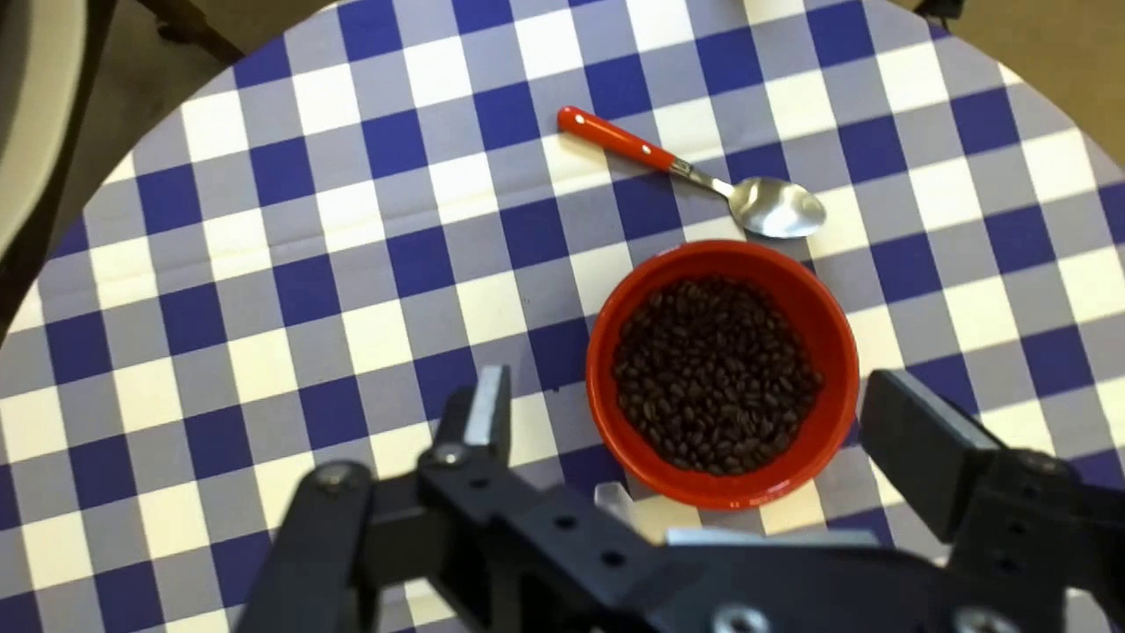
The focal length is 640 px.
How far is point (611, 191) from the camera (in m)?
0.452
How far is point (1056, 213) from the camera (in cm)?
44.8
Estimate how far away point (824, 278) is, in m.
0.446
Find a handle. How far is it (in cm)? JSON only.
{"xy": [580, 121], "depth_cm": 44.3}
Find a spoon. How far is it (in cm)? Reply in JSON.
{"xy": [775, 207], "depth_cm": 44.7}
